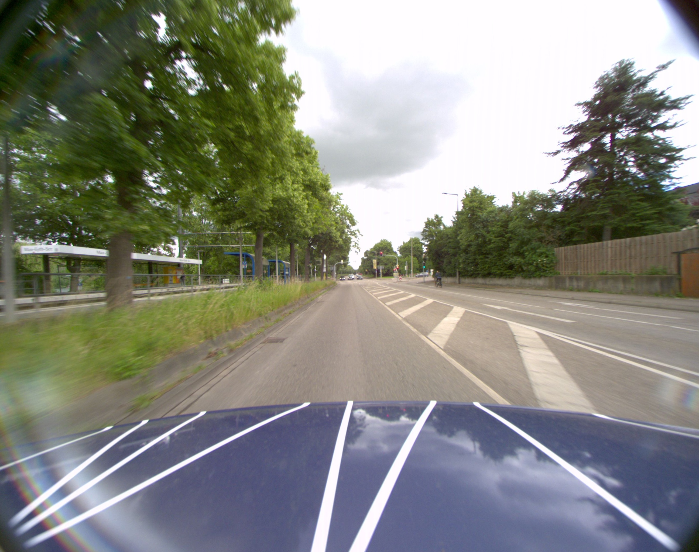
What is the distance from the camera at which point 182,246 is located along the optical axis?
5.63 meters

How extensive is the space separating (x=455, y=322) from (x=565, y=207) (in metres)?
15.4

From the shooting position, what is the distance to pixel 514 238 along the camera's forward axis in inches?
794

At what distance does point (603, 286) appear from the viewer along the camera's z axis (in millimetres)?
13131

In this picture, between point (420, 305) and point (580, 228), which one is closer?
point (420, 305)

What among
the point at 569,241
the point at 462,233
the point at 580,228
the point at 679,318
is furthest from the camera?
the point at 462,233

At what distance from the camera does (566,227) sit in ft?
54.1

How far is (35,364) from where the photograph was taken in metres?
2.95

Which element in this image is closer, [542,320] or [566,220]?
[542,320]

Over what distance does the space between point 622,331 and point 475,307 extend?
545 cm

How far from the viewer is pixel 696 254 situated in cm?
979

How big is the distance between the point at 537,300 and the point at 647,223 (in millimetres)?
6673

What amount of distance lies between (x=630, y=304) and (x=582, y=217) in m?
8.01

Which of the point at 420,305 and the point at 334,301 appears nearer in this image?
the point at 420,305

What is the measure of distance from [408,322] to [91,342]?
781cm

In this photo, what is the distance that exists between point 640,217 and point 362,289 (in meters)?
22.0

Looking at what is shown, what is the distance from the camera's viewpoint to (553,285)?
53.7ft

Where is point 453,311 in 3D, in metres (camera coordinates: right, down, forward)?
(4.44, 1.41, 10.66)

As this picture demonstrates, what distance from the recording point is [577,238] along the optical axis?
15.4 metres

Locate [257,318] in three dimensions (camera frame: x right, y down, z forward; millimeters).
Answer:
(-2852, 1223, 7462)

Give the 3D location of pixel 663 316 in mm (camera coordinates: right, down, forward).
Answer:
(10306, 1243, 8094)

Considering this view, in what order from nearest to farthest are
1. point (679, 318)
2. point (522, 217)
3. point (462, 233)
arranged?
point (679, 318) → point (522, 217) → point (462, 233)

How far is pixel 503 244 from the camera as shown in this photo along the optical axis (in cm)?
1971
